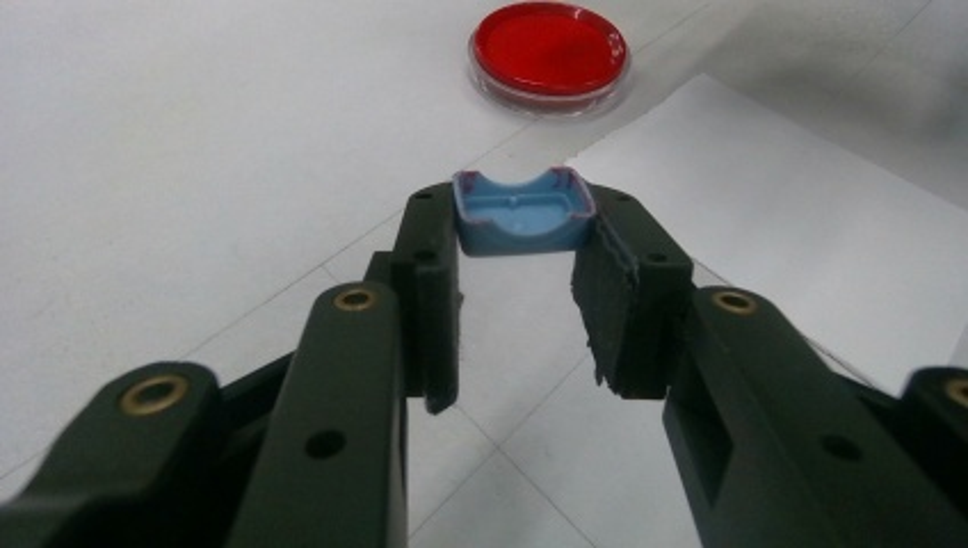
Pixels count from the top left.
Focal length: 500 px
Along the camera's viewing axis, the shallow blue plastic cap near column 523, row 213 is 85mm out.
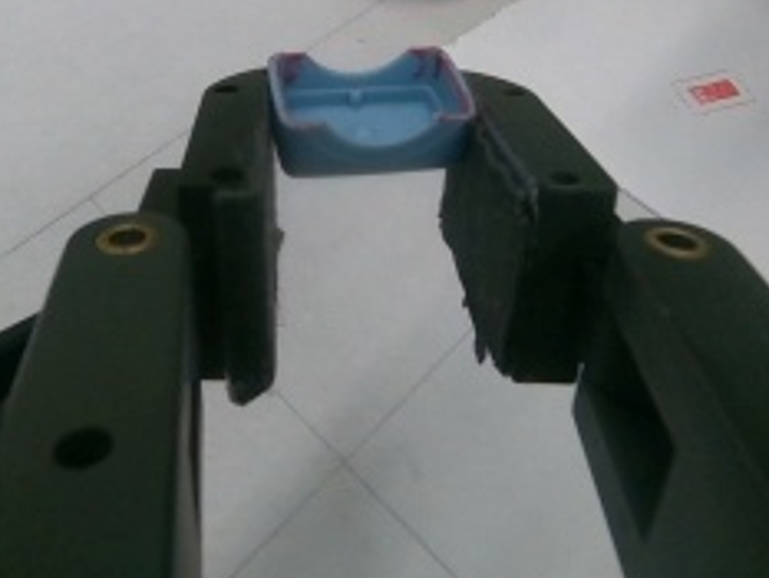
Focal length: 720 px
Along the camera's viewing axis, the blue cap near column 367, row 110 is 86mm out.
